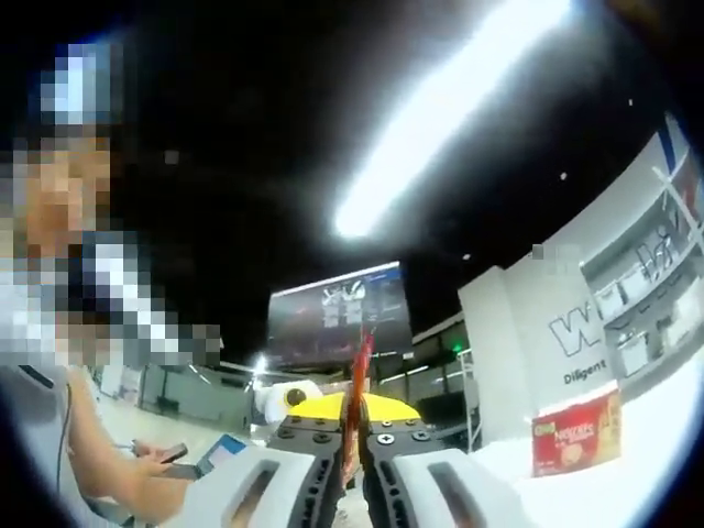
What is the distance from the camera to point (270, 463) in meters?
0.051
